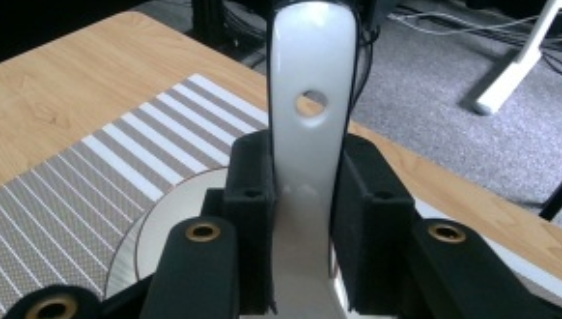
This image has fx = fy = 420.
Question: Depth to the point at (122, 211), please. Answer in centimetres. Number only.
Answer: 33.5

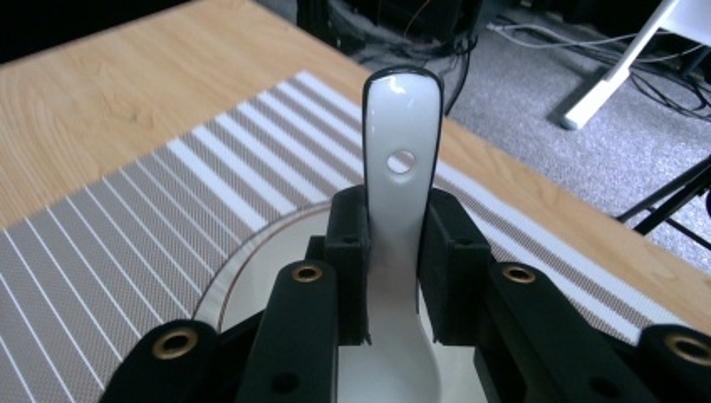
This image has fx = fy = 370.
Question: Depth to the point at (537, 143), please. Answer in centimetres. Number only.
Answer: 123.8

